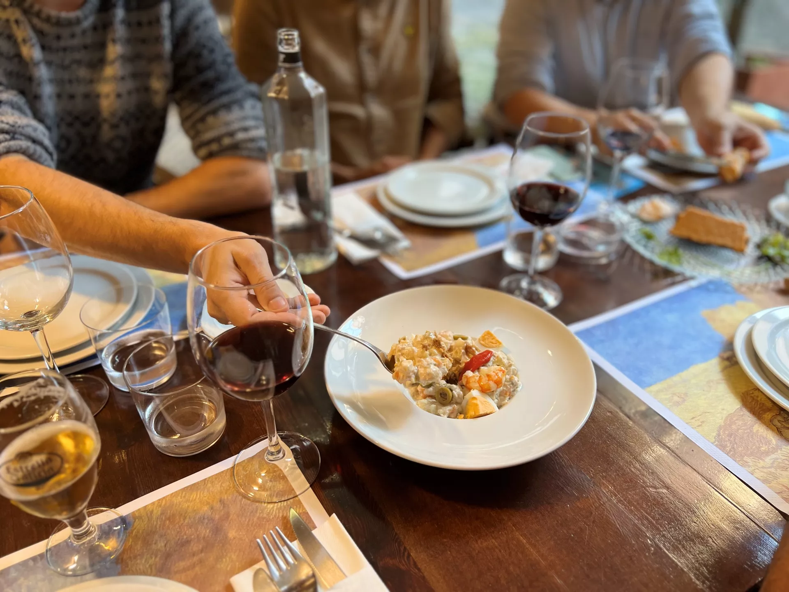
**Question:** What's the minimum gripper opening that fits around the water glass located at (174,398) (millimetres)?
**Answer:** Maybe 72 mm.

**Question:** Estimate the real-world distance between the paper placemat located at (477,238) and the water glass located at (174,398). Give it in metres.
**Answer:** Approximately 0.475 m.

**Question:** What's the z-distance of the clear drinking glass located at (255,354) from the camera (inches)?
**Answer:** The clear drinking glass located at (255,354) sits about 22.3 in away.

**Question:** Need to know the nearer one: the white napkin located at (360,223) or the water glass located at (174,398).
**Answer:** The closer one is the water glass.

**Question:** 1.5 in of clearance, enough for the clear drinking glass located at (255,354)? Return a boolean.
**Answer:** false

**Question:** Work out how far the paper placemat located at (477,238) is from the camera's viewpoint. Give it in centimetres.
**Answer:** I'd say 98.7 cm.

